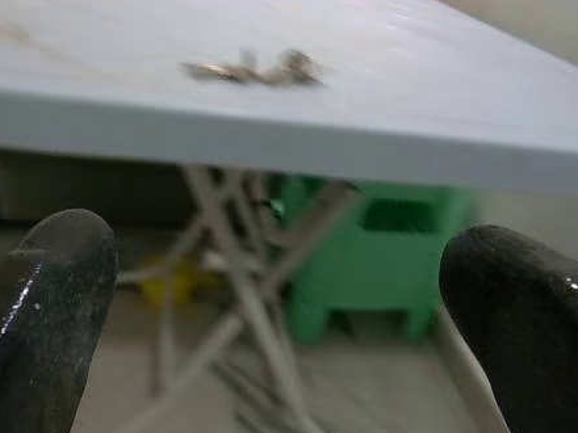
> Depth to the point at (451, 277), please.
Approximately 4.0 inches.
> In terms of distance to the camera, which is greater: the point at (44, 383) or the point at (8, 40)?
The point at (8, 40).
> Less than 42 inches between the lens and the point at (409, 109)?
Yep.
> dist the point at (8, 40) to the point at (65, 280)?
Approximately 14.7 inches.
